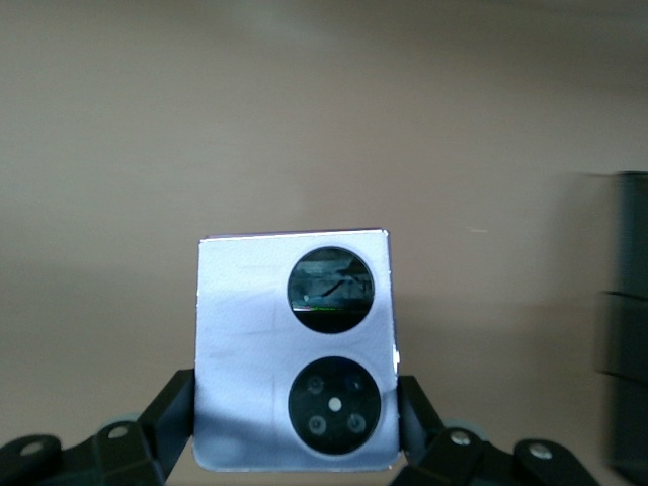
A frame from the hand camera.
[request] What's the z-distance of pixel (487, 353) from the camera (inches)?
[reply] approximately 16.7 inches
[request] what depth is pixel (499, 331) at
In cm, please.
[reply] approximately 42.6 centimeters
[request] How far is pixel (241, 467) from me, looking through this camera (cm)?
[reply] approximately 13.6 centimeters
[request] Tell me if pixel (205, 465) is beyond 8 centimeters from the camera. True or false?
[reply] true
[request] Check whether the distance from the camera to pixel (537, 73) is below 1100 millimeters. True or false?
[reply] true
